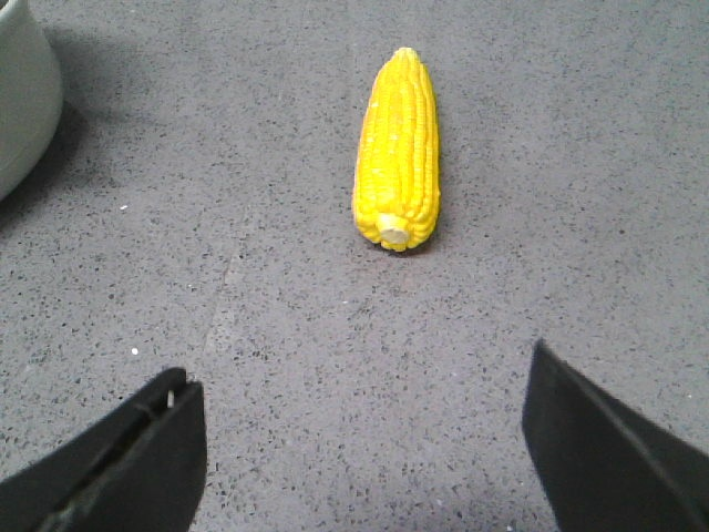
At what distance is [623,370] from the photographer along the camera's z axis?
0.286 metres

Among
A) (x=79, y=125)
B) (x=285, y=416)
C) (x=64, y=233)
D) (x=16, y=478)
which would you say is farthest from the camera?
(x=79, y=125)

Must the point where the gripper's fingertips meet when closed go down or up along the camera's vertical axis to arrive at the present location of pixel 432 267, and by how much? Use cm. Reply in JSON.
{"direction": "up", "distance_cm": 2.3}

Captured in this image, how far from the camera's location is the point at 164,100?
1.386ft

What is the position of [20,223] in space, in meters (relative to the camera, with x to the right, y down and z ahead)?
(-0.210, -0.019, 0.350)

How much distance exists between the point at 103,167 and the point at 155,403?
12.85 inches

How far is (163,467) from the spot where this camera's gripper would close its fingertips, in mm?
42

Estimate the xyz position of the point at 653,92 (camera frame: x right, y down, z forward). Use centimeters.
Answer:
(23.2, -12.3, 42.2)

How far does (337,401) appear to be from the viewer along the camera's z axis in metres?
0.278

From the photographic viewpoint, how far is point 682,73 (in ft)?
1.431

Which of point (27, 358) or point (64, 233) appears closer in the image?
point (27, 358)

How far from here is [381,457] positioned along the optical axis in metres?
0.262

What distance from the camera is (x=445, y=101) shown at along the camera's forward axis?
0.420 metres

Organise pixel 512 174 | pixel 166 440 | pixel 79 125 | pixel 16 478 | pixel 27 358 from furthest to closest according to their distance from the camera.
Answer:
1. pixel 79 125
2. pixel 512 174
3. pixel 27 358
4. pixel 166 440
5. pixel 16 478

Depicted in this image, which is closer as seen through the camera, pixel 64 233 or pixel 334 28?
pixel 64 233

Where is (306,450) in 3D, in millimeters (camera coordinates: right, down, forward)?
(-22, 95, 264)

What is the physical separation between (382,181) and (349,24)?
0.240 metres

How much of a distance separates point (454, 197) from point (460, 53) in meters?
0.162

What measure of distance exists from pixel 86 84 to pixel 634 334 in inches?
16.75

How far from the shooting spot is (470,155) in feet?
1.259

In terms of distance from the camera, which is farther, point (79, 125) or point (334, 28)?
point (334, 28)

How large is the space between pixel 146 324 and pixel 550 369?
0.253 meters

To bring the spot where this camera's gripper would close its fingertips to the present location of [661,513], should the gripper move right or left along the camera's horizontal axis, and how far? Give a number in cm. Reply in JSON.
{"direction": "right", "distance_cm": 3.5}

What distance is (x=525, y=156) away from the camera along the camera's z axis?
0.382 m

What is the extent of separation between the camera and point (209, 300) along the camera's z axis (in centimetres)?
31.5

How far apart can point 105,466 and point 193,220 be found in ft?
0.938

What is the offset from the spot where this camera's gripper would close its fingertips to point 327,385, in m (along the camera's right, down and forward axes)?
(-0.015, 0.037, 0.167)
